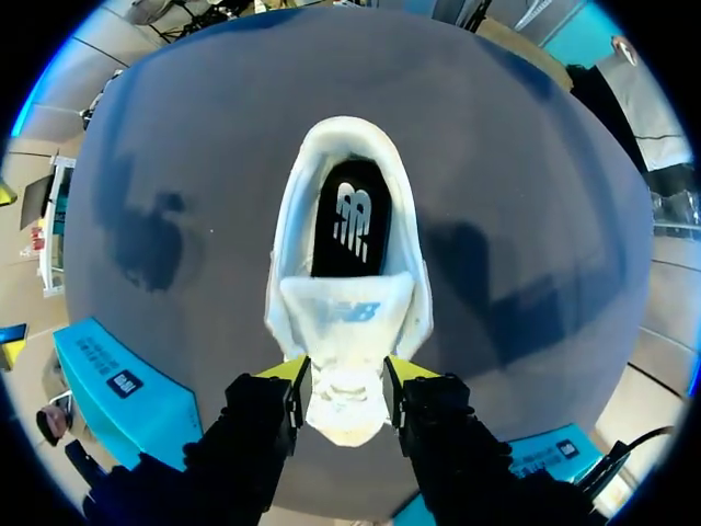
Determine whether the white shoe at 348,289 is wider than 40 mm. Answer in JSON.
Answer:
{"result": true}
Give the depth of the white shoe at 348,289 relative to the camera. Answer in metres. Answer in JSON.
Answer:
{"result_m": 0.111}
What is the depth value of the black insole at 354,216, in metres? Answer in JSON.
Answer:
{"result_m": 0.174}
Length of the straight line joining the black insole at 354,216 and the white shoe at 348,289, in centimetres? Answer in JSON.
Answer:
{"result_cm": 8.1}
